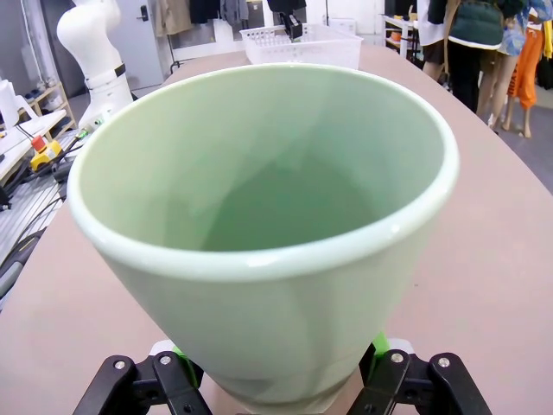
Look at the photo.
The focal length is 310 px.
- far object the surface at (506, 339) vs the cup at (267, 225): surface at (506, 339)
- the surface at (498, 188) depth estimate (m): 0.279
- the surface at (507, 283) distance to camera (m): 0.196
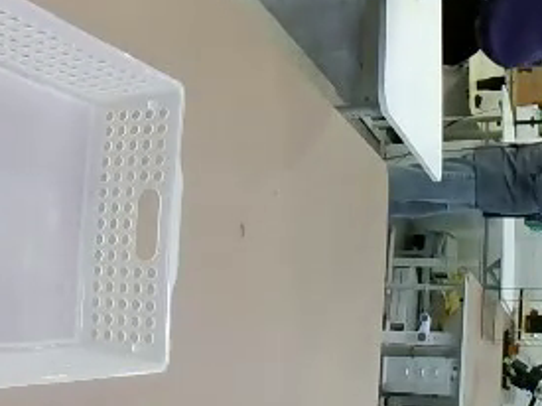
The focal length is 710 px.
- far object the surface at (339, 391) vs the surface at (251, 142): surface at (339, 391)
- the surface at (261, 288) depth estimate (m): 1.048
- the surface at (184, 345) distance to camera (m): 0.802
